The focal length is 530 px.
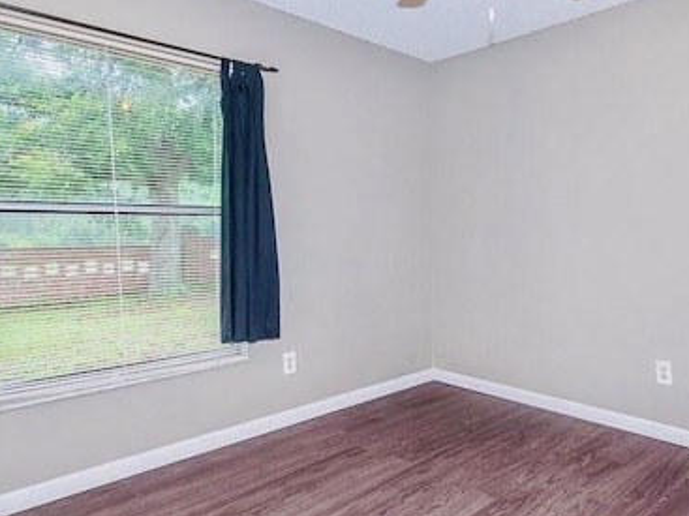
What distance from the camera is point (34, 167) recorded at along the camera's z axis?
97.4 inches

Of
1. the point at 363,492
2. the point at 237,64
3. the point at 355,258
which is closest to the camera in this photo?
the point at 363,492

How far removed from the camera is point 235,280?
2953mm

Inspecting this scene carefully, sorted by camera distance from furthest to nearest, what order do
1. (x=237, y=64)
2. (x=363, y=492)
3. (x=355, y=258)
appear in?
(x=355, y=258)
(x=237, y=64)
(x=363, y=492)

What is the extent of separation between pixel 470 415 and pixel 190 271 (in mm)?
1848

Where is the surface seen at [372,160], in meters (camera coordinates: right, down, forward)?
(0.21, -0.67, 3.63)

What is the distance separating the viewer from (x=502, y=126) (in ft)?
11.3

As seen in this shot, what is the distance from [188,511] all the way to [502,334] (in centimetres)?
212

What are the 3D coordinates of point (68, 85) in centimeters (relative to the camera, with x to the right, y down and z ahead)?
(-118, -77, 253)

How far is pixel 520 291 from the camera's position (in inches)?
134

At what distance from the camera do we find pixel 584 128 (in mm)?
2960

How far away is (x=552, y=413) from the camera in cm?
318

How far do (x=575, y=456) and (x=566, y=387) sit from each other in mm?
631

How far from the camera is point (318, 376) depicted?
3.41 metres

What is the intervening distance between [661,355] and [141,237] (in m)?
2.75

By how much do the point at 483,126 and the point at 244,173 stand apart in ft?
5.52

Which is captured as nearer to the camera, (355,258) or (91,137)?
(91,137)

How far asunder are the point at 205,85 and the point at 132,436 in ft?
5.87

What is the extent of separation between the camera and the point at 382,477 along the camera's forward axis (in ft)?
8.42

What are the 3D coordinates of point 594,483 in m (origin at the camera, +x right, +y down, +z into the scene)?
(1.15, 1.03, 2.33)

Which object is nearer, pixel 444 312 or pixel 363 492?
pixel 363 492

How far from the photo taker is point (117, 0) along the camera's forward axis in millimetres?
2650
